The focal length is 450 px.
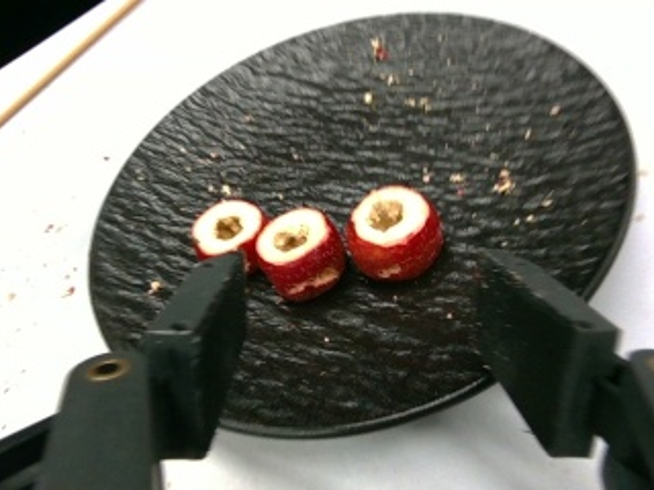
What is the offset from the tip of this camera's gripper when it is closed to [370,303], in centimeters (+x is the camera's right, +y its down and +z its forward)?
(0.6, 1.3, 3.3)

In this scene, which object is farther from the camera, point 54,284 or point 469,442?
point 54,284

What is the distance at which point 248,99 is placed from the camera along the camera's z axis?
0.757 ft

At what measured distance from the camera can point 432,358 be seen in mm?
121

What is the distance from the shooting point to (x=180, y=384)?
0.223ft

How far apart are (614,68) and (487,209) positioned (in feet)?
0.34

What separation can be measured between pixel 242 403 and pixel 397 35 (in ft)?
0.61

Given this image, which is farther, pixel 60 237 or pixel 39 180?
pixel 39 180

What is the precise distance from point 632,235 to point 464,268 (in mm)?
58

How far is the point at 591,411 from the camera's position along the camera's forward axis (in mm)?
67

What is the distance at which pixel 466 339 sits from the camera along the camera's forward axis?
0.12 meters

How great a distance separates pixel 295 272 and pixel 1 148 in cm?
30.0

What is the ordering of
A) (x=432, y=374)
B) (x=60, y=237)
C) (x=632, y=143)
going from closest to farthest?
1. (x=432, y=374)
2. (x=632, y=143)
3. (x=60, y=237)

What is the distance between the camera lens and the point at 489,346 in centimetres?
10.1

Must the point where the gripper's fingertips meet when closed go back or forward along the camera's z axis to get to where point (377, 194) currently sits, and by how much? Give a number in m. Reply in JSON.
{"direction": "forward", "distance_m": 0.037}

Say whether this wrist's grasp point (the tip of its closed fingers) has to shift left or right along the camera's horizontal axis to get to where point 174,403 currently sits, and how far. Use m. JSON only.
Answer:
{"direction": "left", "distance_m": 0.032}

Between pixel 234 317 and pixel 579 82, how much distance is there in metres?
0.15

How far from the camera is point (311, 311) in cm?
15.0

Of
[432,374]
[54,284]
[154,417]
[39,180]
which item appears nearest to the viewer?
[154,417]

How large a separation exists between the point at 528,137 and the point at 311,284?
96 mm

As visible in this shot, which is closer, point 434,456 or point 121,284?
point 434,456

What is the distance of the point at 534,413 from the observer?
7.5 centimetres

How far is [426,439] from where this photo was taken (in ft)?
0.42

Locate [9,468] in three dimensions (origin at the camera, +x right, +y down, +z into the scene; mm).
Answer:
(-42, 30, 59)

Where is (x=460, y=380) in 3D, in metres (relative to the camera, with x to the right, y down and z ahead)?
(0.034, 0.034, 0.112)

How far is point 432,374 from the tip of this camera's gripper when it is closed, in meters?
0.03

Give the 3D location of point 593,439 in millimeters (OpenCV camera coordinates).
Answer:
(41, 30, 69)
